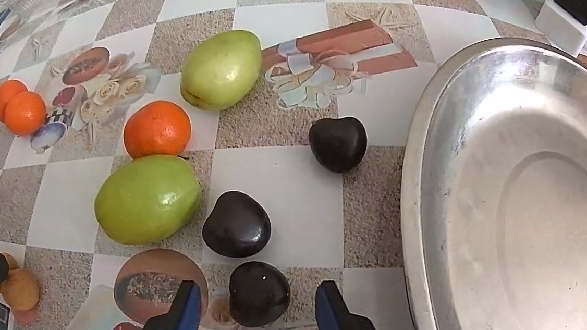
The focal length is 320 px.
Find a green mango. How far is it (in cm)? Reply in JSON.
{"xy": [150, 198], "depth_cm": 12.7}
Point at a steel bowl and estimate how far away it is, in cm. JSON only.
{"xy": [515, 278], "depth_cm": 11.3}
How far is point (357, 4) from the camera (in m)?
0.18
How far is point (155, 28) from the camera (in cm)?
21.4
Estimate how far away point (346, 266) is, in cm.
13.3
